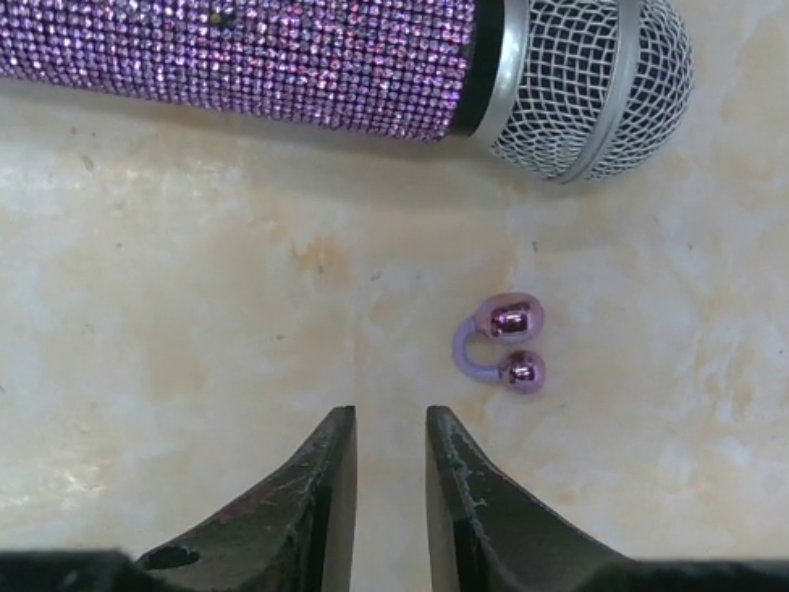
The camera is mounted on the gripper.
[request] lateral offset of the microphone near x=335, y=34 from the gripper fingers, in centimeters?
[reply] Left 1.1cm.
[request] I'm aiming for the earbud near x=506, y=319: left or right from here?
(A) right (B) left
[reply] A
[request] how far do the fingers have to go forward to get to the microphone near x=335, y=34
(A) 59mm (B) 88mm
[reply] A
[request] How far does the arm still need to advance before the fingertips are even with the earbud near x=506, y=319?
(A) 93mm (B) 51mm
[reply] B
